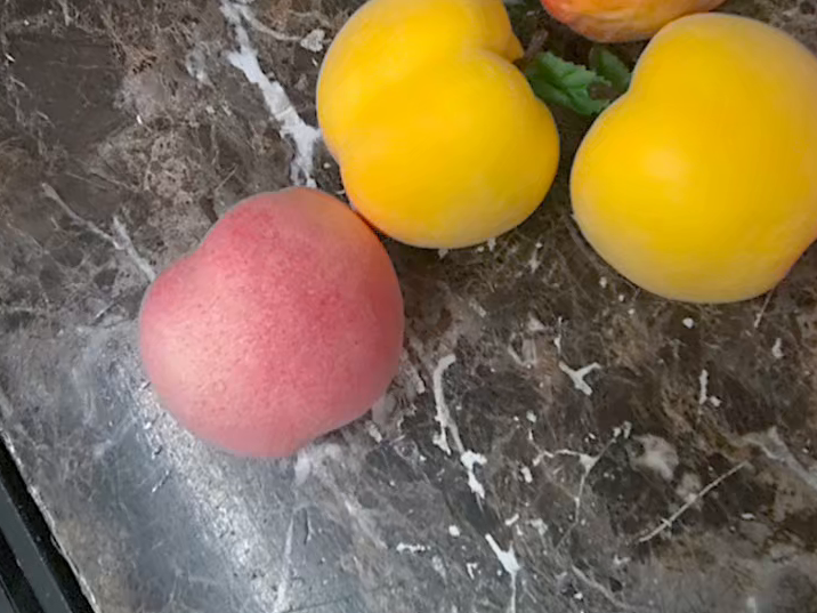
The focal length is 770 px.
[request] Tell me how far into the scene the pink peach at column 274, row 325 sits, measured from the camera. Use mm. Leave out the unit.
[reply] 218
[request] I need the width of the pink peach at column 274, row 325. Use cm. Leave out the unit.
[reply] 7.9
